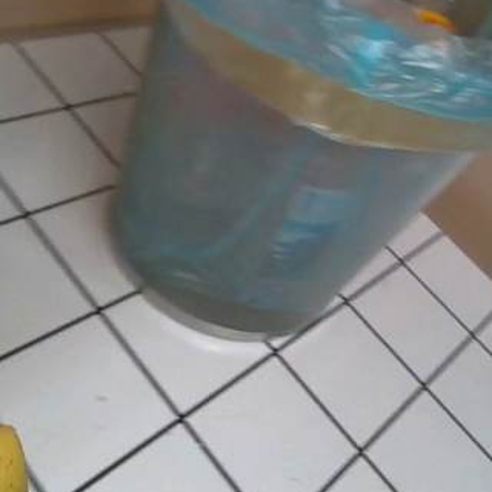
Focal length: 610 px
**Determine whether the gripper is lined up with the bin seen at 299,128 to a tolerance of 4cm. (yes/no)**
yes

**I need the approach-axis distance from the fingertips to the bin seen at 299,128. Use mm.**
225mm

